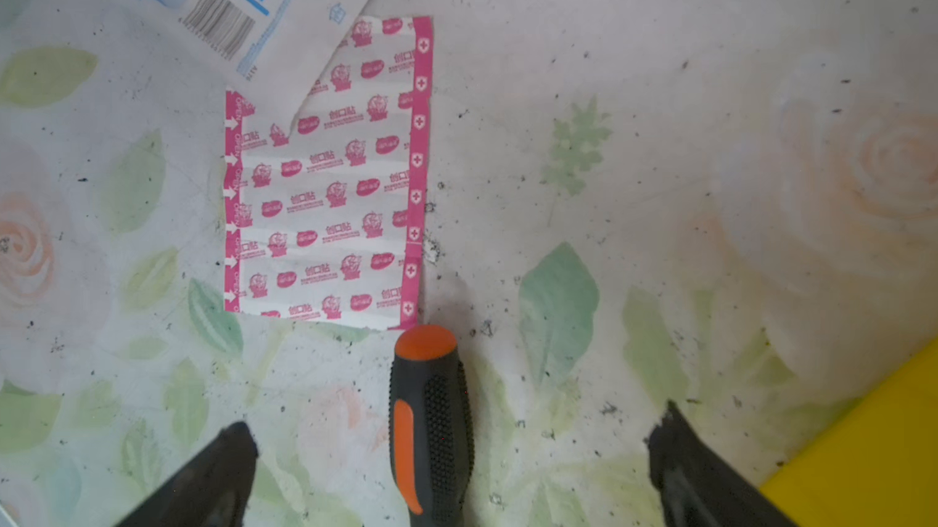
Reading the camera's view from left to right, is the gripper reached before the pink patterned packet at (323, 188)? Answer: No.
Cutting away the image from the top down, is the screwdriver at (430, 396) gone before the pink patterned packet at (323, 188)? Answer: No.
